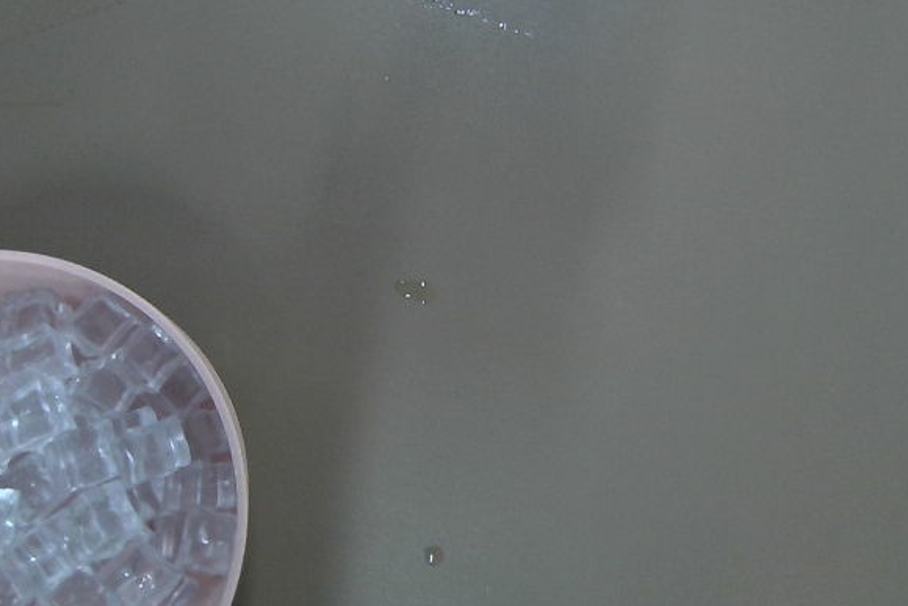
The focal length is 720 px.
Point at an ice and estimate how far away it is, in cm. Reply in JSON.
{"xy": [158, 451], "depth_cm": 31.2}
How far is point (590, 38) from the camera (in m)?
0.401
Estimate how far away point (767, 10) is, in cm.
40.8
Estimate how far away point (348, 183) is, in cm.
38.4
